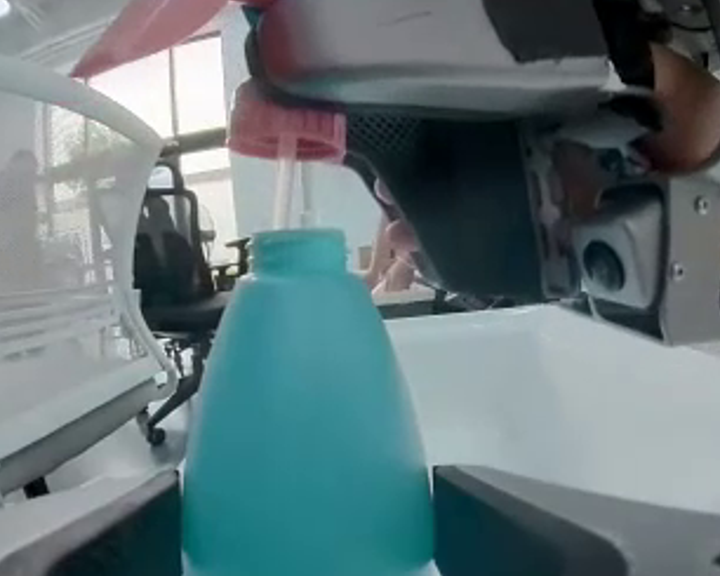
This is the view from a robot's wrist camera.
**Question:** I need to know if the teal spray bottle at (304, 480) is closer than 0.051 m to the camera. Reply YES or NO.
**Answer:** NO

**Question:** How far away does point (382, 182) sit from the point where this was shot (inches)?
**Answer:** approximately 4.8 in

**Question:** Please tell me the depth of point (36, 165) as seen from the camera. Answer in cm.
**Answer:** approximately 34.2 cm

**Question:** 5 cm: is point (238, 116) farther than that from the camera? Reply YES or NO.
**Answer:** YES

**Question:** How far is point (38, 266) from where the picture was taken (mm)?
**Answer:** approximately 385 mm

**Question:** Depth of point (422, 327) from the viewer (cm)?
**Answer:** approximately 55.6 cm

